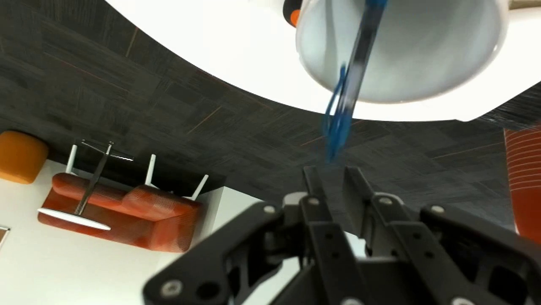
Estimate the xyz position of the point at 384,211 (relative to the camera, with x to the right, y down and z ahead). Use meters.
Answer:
(0.043, 0.023, 0.121)

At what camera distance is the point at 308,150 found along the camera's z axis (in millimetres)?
2439

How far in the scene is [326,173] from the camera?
279.8 cm

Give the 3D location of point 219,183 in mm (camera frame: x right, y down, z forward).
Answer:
(-648, 357, 3756)

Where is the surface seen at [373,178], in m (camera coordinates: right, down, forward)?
(0.877, 0.212, 2.701)

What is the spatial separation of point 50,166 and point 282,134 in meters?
3.514

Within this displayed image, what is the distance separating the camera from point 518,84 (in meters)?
0.280

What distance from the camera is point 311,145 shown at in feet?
7.712

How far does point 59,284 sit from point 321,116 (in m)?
3.891

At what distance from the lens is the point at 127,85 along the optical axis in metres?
2.063

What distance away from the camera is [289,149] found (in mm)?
2490

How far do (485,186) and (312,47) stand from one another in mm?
2772

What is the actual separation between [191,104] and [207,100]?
0.565 ft

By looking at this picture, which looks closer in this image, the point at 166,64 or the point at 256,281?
the point at 256,281

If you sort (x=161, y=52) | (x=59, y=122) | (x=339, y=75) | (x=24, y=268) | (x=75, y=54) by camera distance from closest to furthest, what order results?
(x=339, y=75)
(x=161, y=52)
(x=75, y=54)
(x=59, y=122)
(x=24, y=268)

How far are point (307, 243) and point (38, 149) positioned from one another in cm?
453.6

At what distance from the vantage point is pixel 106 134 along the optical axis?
3034 mm

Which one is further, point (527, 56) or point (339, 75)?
point (527, 56)

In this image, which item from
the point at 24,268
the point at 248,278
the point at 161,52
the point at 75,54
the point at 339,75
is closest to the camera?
the point at 248,278

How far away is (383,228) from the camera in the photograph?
0.112m

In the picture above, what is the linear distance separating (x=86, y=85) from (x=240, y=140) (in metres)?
1.167

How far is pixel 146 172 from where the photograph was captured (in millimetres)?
3970

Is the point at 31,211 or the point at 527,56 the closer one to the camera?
the point at 527,56
